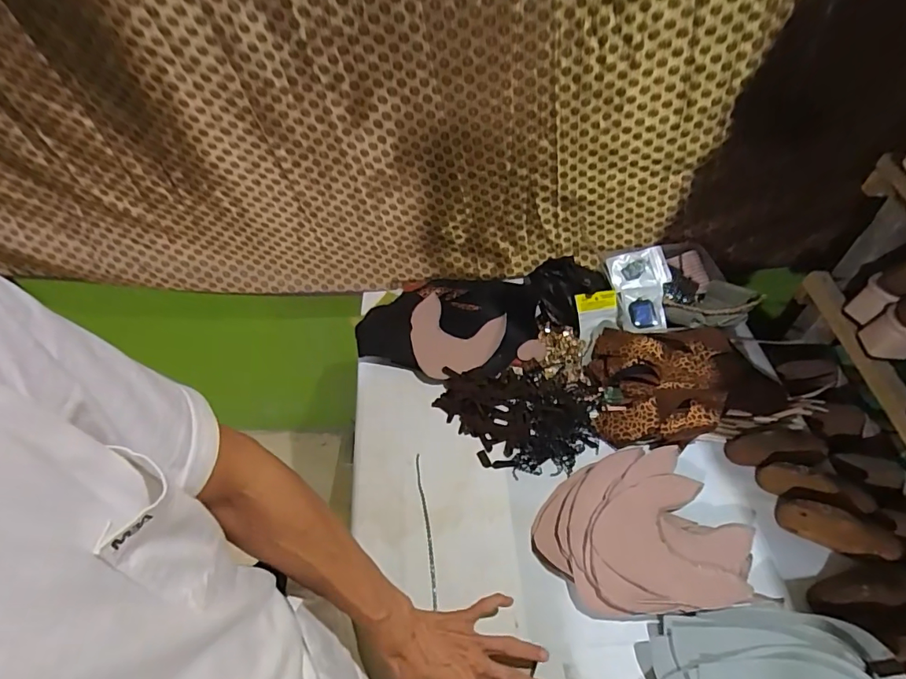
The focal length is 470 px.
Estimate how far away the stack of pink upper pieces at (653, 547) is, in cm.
62.1
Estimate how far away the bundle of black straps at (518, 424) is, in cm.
74.6
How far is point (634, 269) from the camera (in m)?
0.846
